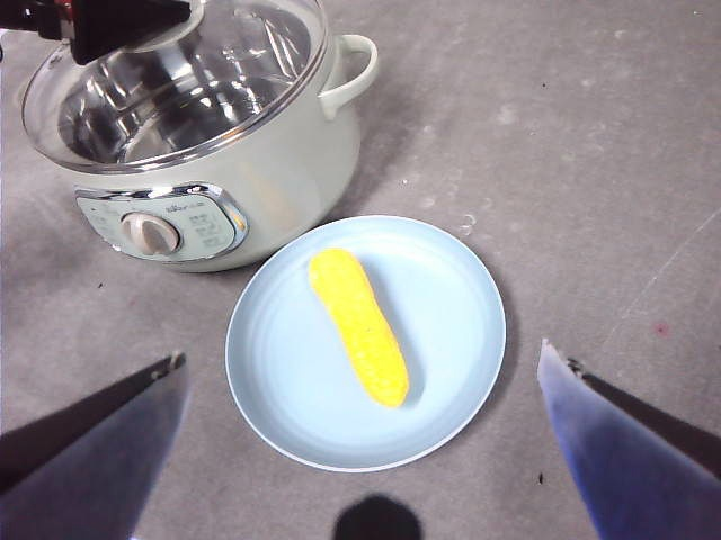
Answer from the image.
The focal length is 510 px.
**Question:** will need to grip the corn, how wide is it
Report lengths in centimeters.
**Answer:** Approximately 3.2 cm.

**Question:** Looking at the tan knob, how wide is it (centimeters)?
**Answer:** Approximately 3.9 cm.

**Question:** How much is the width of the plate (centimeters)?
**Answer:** Approximately 19.7 cm.

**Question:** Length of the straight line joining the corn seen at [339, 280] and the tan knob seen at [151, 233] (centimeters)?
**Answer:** Approximately 13.7 cm.

